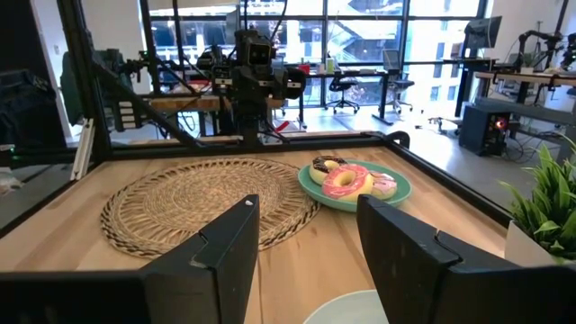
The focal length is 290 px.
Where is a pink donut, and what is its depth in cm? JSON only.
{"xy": [348, 183], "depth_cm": 49.8}
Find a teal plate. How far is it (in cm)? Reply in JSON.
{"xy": [312, 189], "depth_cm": 51.8}
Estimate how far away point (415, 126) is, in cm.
392.2
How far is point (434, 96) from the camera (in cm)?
428.0
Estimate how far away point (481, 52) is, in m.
3.479
